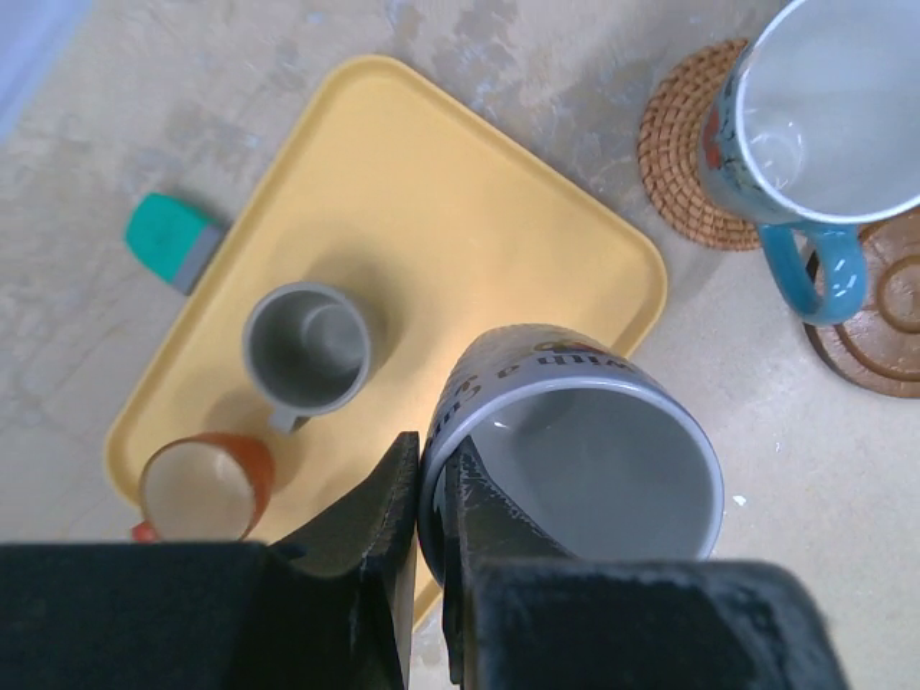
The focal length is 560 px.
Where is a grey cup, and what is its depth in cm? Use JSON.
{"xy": [308, 344], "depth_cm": 31.9}
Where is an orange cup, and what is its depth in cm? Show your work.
Pixel: (206, 482)
Edge pixels: (140, 487), (270, 487)
Size in pixels = 270 − 140 = 130 px
Physical size ≈ 6.7 cm
Depth = focal length × physical size ÷ size in pixels = 560 × 6.7 ÷ 130 = 28.9 cm
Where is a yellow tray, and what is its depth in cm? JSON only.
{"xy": [394, 200], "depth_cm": 31.5}
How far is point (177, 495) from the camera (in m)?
0.293
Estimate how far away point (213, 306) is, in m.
0.332
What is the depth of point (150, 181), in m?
0.331
